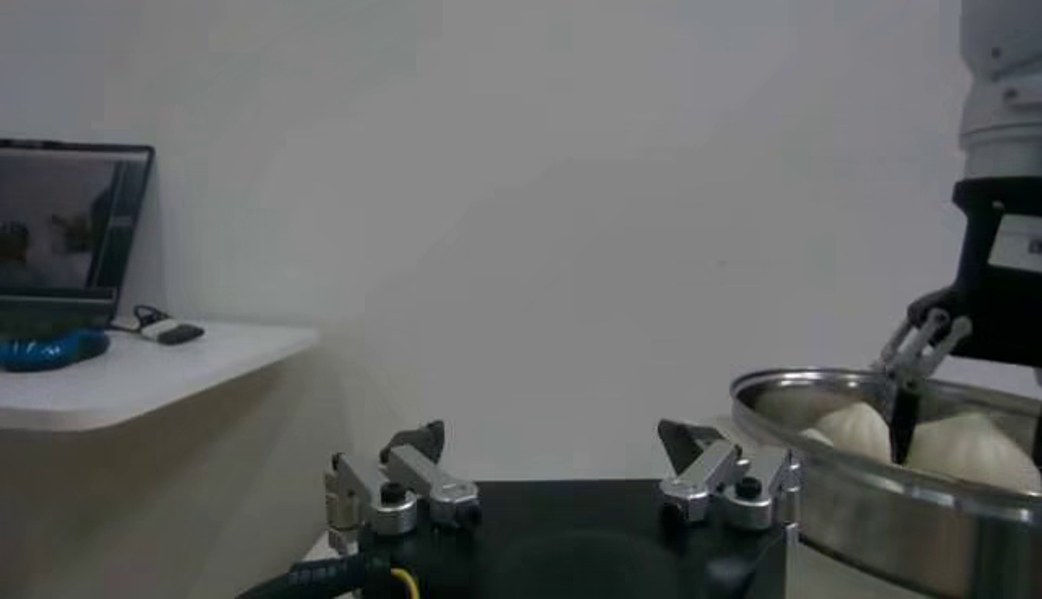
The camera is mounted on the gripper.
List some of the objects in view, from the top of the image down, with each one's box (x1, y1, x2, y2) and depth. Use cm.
1. small black device: [0, 140, 155, 339], 73.9 cm
2. small black device: [109, 304, 205, 345], 65.3 cm
3. blue object: [0, 329, 109, 373], 50.9 cm
4. stainless steel pot: [731, 369, 1042, 599], 30.2 cm

